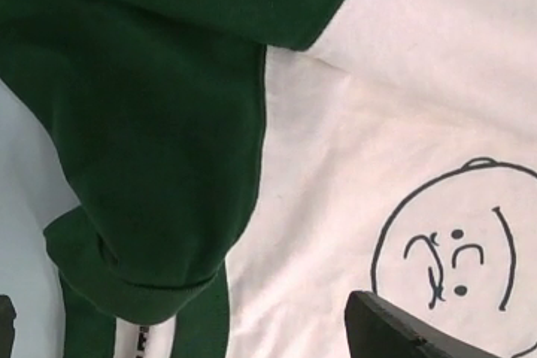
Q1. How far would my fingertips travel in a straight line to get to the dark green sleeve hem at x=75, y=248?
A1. 0.094 m.

